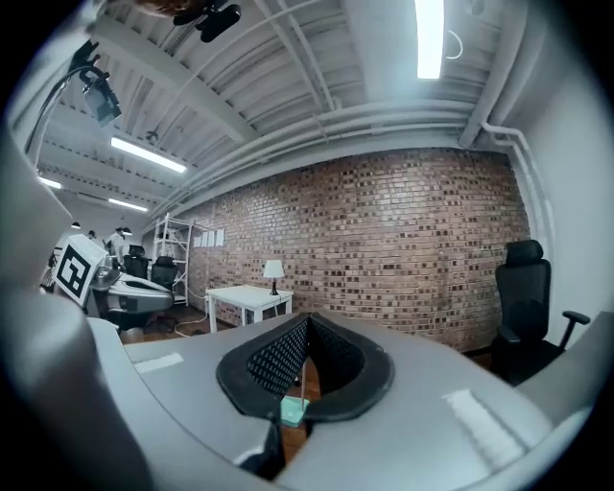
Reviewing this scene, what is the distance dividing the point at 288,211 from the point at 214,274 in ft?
5.881

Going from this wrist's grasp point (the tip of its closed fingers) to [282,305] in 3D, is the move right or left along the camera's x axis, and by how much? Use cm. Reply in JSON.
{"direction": "left", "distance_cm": 31.1}

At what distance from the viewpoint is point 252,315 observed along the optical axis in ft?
6.019

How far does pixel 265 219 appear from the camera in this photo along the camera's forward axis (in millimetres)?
1962

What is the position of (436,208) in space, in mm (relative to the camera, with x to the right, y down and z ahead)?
(1291, -349, 1163)

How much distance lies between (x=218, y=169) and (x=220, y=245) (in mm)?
1386

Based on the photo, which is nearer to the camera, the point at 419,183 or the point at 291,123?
the point at 419,183

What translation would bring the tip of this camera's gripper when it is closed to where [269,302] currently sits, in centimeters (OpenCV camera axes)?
(-34.7, 48.3, 111.4)

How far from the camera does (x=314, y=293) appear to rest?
1551mm

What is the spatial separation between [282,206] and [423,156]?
184.5 centimetres

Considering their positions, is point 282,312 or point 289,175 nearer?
point 282,312

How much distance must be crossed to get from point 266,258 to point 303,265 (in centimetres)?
55.4

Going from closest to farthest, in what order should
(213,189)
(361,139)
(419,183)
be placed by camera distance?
(419,183) → (361,139) → (213,189)

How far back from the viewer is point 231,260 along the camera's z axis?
84.24 inches

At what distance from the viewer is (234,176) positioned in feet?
7.833

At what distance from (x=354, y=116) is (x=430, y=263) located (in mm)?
1737

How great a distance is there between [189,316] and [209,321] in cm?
49.5

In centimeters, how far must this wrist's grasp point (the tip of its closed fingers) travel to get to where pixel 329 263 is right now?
145.4

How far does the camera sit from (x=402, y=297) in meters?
1.202

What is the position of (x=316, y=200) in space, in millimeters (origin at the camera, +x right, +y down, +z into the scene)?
(91, -506, 1692)

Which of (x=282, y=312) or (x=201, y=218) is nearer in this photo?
(x=282, y=312)

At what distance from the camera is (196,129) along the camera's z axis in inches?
61.28

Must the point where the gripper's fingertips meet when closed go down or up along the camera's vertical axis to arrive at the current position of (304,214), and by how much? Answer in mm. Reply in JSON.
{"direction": "up", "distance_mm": 401}

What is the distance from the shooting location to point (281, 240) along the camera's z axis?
1.808 metres

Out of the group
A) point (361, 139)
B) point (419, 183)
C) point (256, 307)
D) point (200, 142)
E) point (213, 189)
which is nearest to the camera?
point (256, 307)

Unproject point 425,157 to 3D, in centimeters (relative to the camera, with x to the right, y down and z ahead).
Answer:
(133.3, -97.4, 123.7)

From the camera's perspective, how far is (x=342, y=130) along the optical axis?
146.0 centimetres
